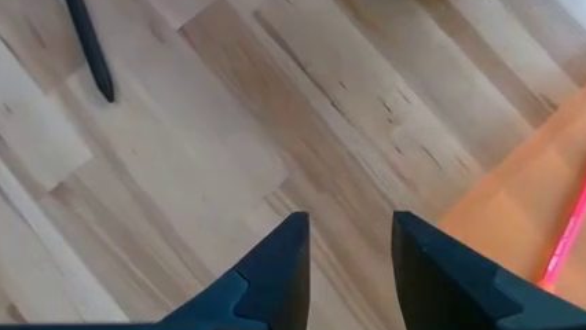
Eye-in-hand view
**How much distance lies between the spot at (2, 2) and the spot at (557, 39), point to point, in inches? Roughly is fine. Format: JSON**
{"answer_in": 14}

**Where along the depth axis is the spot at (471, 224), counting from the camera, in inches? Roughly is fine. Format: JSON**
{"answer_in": 11}

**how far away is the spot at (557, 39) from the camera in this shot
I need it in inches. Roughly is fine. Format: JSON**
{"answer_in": 11}

